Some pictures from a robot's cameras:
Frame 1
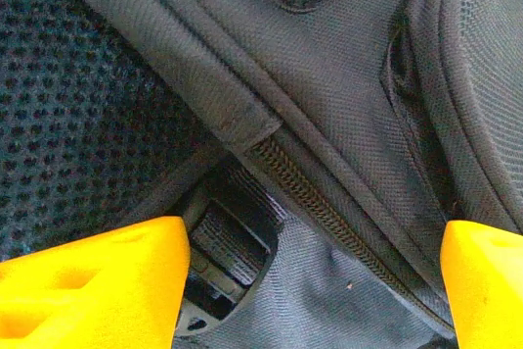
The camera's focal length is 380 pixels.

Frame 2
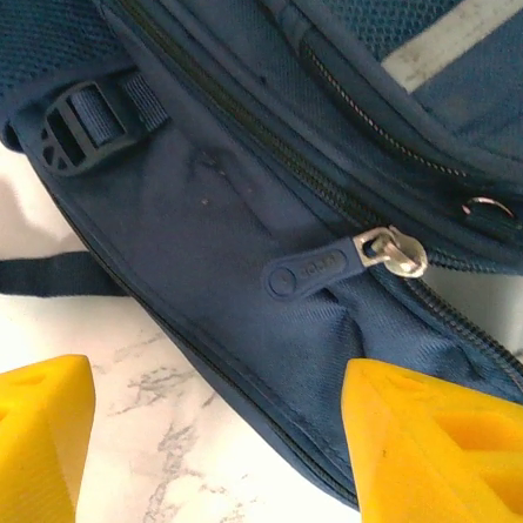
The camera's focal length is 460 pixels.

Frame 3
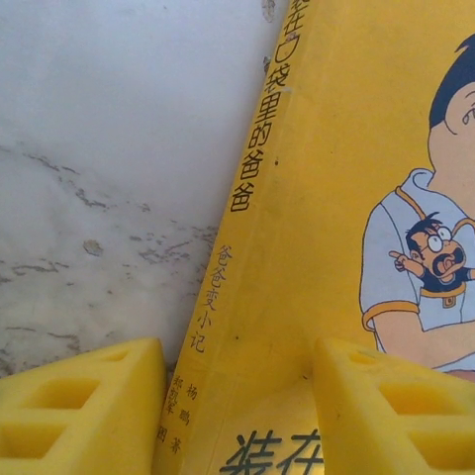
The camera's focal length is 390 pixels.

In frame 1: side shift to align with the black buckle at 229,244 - Left by 22 mm
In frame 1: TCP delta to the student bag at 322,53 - Right by 1 mm, up by 40 mm, forward by 23 mm
